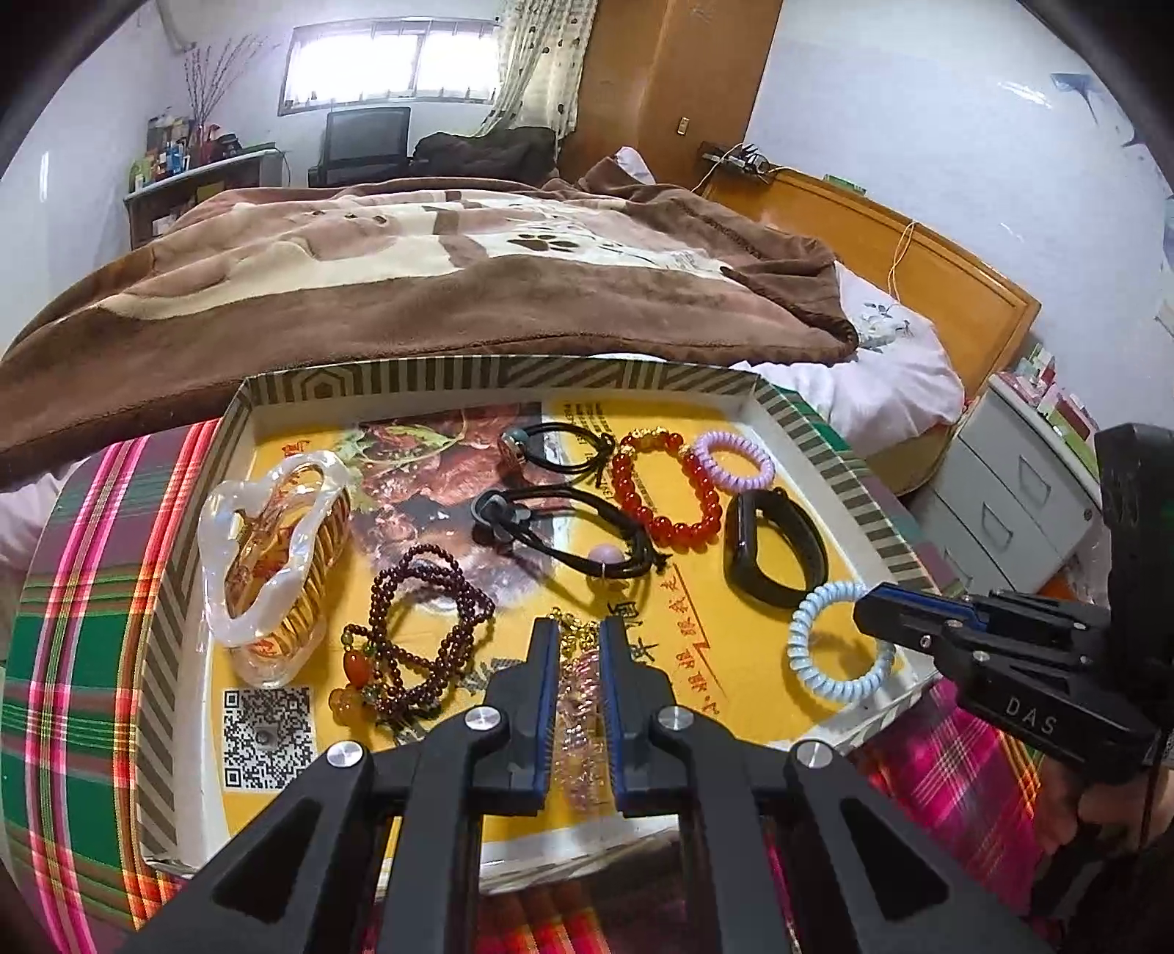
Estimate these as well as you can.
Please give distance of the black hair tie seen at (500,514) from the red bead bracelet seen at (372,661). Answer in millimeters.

~79 millimetres

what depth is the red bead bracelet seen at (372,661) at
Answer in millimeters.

Close to 135 millimetres.

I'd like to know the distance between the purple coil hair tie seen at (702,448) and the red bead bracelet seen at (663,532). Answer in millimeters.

75 millimetres or so.

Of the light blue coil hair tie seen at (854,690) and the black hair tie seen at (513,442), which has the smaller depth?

The light blue coil hair tie is the nearer one.

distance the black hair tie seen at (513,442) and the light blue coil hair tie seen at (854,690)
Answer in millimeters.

About 192 millimetres, straight-line.

